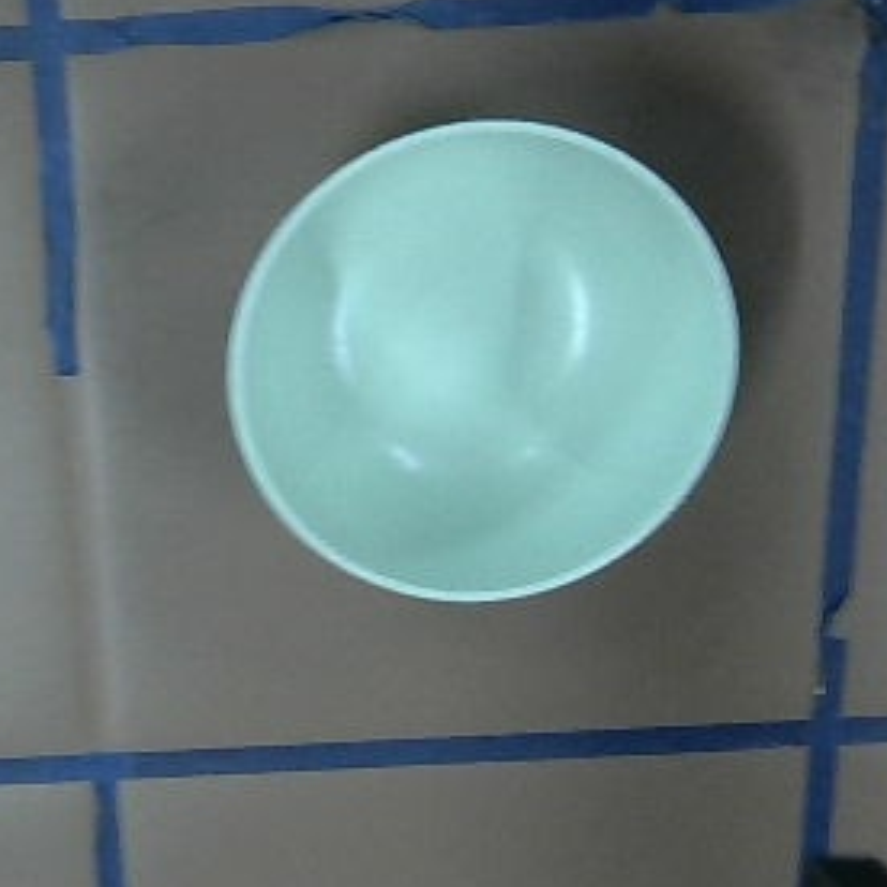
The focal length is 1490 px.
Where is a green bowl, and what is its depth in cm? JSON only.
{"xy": [486, 345], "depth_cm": 45.1}
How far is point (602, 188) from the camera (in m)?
0.407
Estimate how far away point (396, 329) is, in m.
0.449
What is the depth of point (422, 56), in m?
0.429
